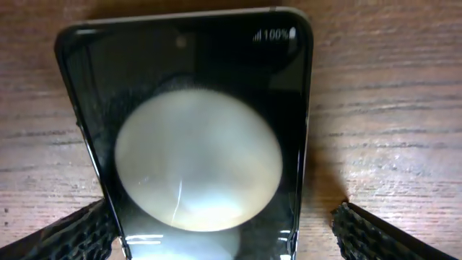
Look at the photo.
Aim at the phone image vertical direction: up
